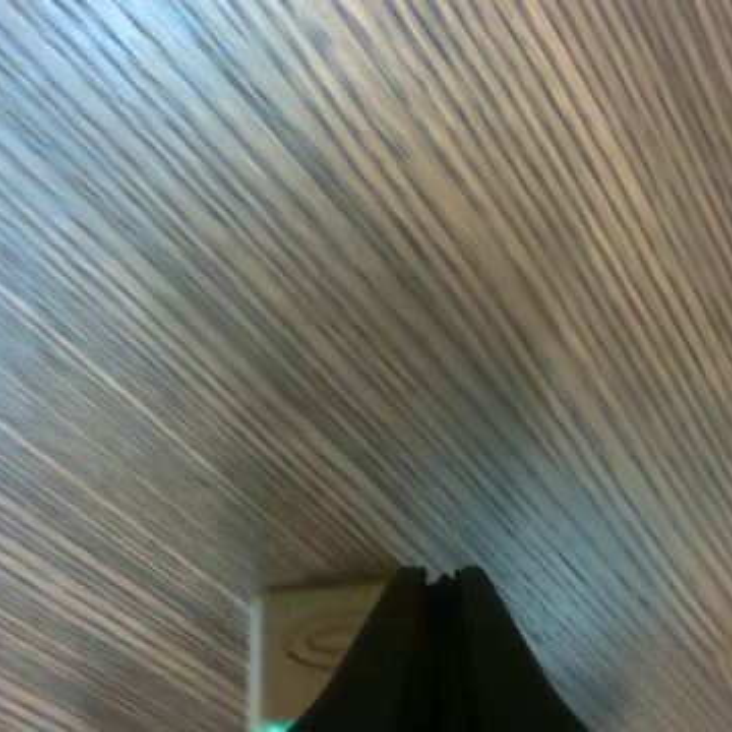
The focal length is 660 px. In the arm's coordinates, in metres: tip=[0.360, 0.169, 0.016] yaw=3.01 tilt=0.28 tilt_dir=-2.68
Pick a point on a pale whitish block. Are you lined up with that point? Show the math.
Pale whitish block: pixel (308, 621)
Going straight down, the gripper lands at: (405, 506)
Gap right in the picture ~ -0.019 m
Gap up in the picture ~ -0.017 m
Picture right, in the arm's axes = (cos(yaw), sin(yaw)) = (cos(3.01), sin(3.01)) = (-0.991, 0.131)
Picture up, in the arm's axes = (-sin(yaw), cos(yaw)) = (-0.131, -0.991)
Move = gap right * picture right + gap up * picture up = -0.019 * (-0.991, 0.131) + (-0.017) * (-0.131, -0.991) = (0.021, 0.014) m
Goal = tip + move = (0.360, 0.169) + (0.021, 0.014) = (0.381, 0.183) m
Length of the move = sqrt(0.021**2 + 0.014**2) = 0.025 m
Lined up (within 0.02 m)? 0.025 >= 0.02, so no
